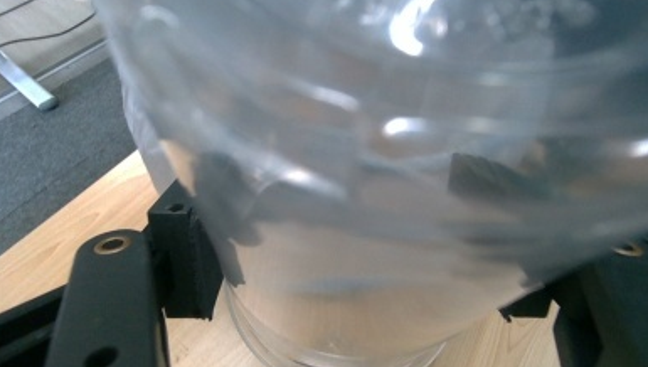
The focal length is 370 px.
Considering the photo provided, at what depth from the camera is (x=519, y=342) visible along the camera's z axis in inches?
14.47

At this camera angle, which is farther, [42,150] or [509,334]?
[42,150]

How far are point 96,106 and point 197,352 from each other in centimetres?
134.3

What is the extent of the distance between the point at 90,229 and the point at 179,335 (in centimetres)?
17.6

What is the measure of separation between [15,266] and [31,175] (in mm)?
1026

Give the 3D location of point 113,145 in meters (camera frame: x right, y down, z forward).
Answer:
(-0.744, -0.134, 1.279)

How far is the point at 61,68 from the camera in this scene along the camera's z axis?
1.492m

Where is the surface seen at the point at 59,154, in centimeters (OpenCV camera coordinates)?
(-91.8, -10.2, 125.2)

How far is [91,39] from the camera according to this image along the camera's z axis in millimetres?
1600

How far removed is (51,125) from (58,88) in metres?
0.202

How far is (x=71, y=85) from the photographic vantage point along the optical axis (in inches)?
56.78

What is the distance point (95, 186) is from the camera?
46.3 cm

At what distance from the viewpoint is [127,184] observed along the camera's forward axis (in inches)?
18.25

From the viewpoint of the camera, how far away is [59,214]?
1.441ft

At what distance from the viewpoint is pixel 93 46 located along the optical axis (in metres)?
1.572

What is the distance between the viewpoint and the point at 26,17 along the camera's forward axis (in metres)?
1.677

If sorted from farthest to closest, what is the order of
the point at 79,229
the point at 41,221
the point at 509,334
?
1. the point at 41,221
2. the point at 79,229
3. the point at 509,334

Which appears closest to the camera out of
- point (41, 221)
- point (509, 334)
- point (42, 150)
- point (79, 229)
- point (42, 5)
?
point (509, 334)

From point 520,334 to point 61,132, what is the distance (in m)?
1.525

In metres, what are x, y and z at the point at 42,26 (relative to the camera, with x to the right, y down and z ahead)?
(-1.287, -0.721, 1.643)

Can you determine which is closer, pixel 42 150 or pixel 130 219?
pixel 130 219

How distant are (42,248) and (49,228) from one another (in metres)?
0.026

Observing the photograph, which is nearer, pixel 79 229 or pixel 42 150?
pixel 79 229
